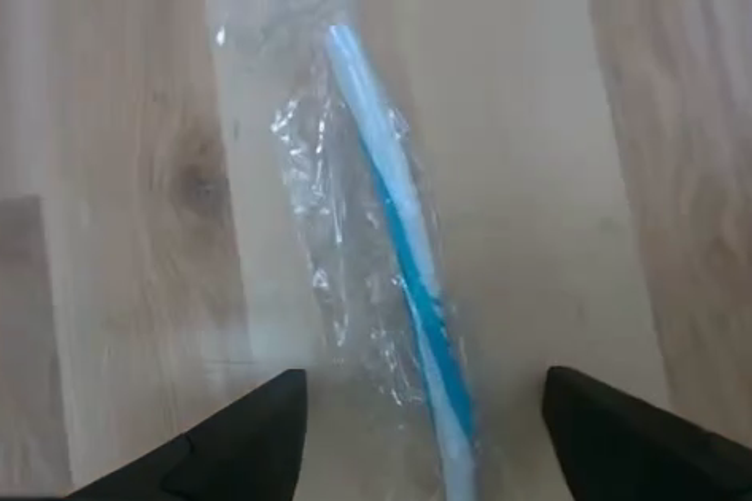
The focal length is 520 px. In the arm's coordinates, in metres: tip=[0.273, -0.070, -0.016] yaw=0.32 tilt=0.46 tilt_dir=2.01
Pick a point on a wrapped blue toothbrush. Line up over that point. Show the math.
Wrapped blue toothbrush: pixel (407, 302)
Where the gripper would land: (434, 381)
Offset right in the picture ≈ -0.006 m
Offset up in the picture ≈ 0.017 m
Picture right, in the arm's axes = (cos(yaw), sin(yaw)) = (cos(0.32), sin(0.32)) = (0.949, 0.315)
Picture up, in the arm's axes = (-sin(yaw), cos(yaw)) = (-0.315, 0.949)
Move = offset right · picture right + offset up · picture up = -0.006 · (0.949, 0.315) + 0.017 · (-0.315, 0.949) = (-0.011, 0.014) m
Target = tip + move = (0.273, -0.070) + (-0.011, 0.014) = (0.262, -0.056) m
Length of the move = √((-0.011)² + 0.014²) = 0.018 m
Lined up before moving (within 0.02 m)? 0.018 < 0.02, so yes
